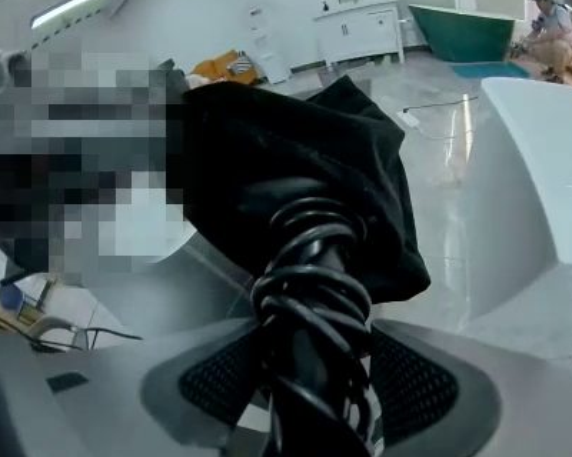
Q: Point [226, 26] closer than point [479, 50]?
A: No.
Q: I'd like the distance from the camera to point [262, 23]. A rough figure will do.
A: 2.3 meters.
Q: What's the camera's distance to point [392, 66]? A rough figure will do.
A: 2.0 meters.
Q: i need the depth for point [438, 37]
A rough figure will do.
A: 1.5 meters.
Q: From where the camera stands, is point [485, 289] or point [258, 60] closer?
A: Point [485, 289].
